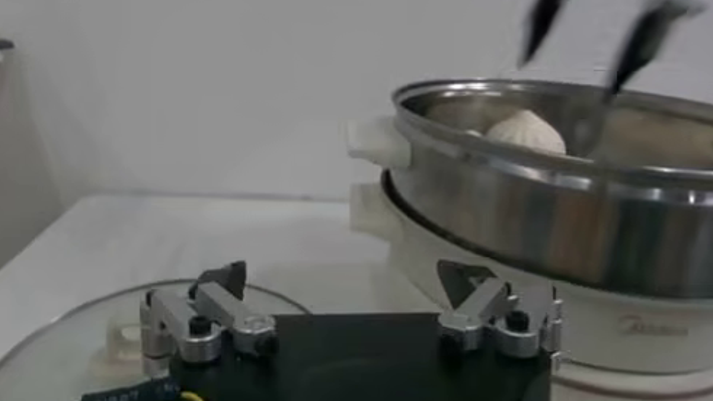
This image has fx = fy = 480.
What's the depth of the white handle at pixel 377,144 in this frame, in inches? 14.0
